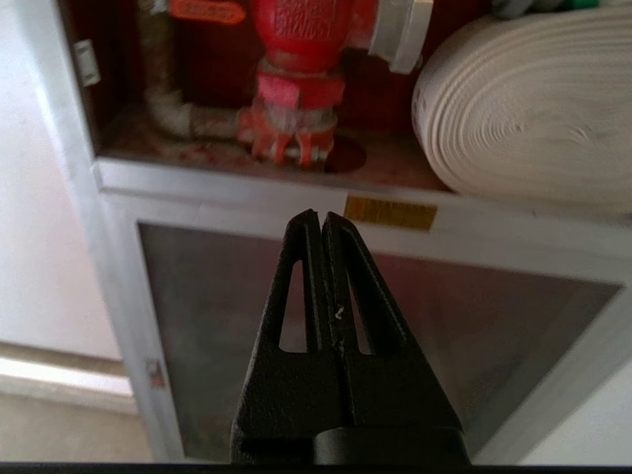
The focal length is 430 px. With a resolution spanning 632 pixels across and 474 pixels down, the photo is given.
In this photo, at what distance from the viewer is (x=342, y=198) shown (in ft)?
1.44

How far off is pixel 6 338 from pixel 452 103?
1.21 meters

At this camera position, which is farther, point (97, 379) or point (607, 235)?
point (97, 379)

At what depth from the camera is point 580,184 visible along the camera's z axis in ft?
1.48

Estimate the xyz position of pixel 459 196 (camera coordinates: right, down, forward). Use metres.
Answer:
(0.145, -0.041, 0.446)

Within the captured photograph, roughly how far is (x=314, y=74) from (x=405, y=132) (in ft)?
0.60

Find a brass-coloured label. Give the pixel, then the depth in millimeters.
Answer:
(390, 212), 447 millimeters

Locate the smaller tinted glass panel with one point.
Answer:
(362, 329)

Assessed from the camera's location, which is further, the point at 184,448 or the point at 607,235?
the point at 184,448

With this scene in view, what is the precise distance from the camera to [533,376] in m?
0.61

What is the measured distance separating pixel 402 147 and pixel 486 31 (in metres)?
0.16

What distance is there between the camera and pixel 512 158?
1.444 ft

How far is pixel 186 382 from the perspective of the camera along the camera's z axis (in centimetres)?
70.9

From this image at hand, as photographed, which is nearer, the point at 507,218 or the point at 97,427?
the point at 507,218

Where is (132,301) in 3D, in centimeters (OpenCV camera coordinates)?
(-25.6, 9.0, 57.6)

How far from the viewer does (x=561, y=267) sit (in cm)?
47.8

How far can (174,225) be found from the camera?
48.2 centimetres

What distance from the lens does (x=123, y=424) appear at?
3.814ft

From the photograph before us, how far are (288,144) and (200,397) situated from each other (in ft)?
1.66
